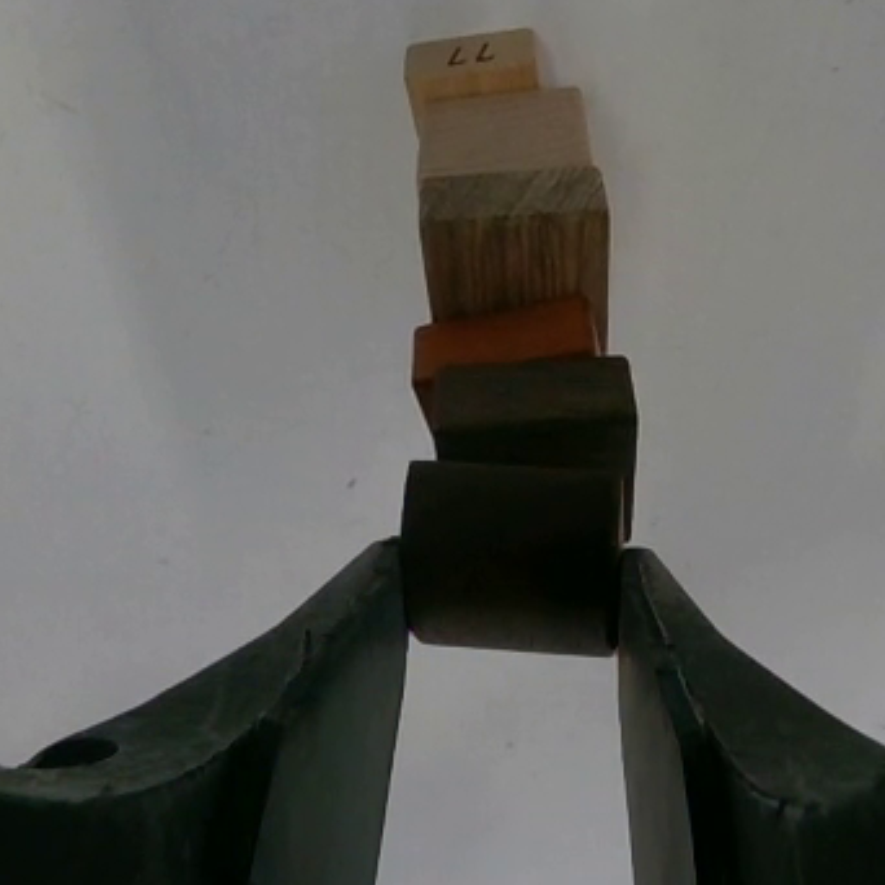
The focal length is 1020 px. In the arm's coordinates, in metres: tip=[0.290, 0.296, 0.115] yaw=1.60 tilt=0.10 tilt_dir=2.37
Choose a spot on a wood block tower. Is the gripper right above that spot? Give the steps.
Wood block tower: pixel (513, 311)
Spot straight below the gripper: (512, 560)
Offset right in the image ≈ 0.002 m
Offset up in the image ≈ 0.015 m
Image right, in the arm's axes = (cos(yaw), sin(yaw)) = (cos(1.60), sin(1.60)) = (-0.029, 1.000)
Image up, in the arm's axes = (-sin(yaw), cos(yaw)) = (-1.000, -0.029)
Move = offset right · image right + offset up · image up = 0.002 · (-0.029, 1.000) + 0.015 · (-1.000, -0.029) = (-0.015, 0.002) m
Goal = tip + move = (0.290, 0.296) + (-0.015, 0.002) = (0.275, 0.298) m
Length of the move = √((-0.015)² + 0.002²) = 0.015 m
Lined up (within 0.02 m)? 0.015 < 0.02, so yes
